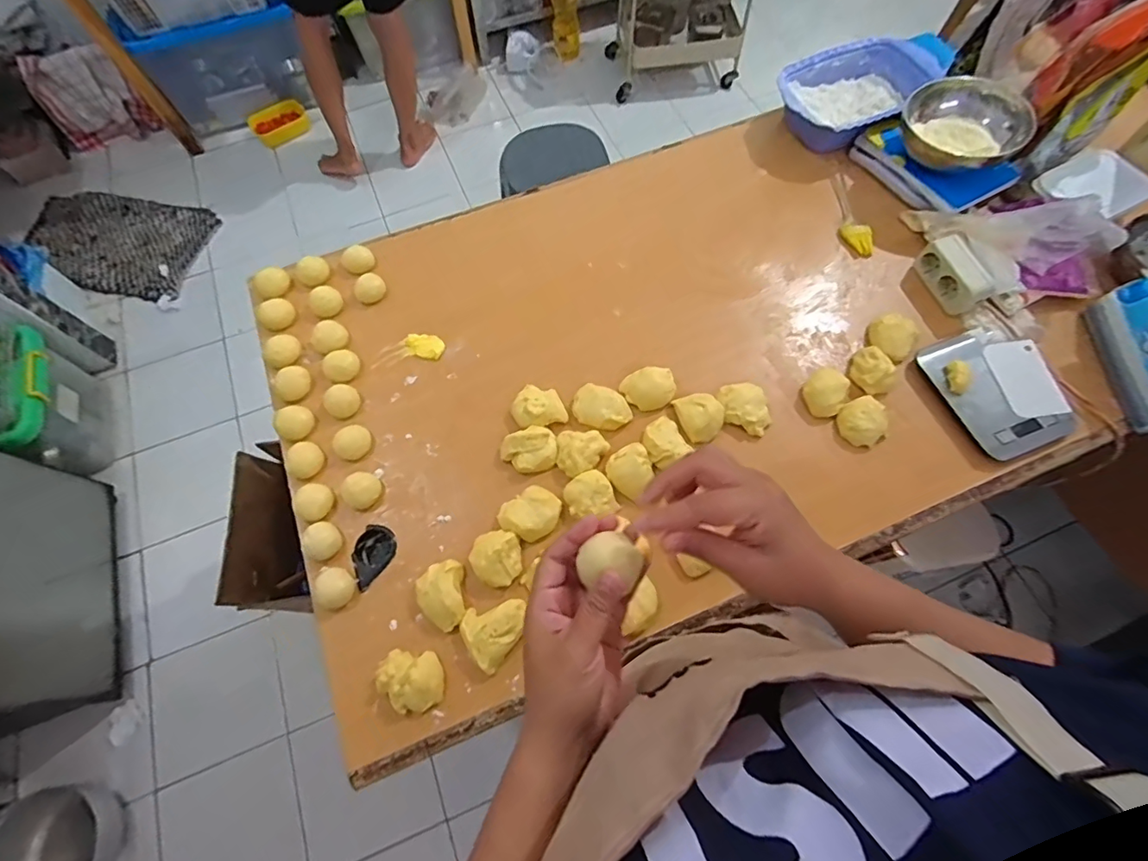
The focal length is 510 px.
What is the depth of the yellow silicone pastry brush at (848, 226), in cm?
82.3
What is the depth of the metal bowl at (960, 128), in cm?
79.2
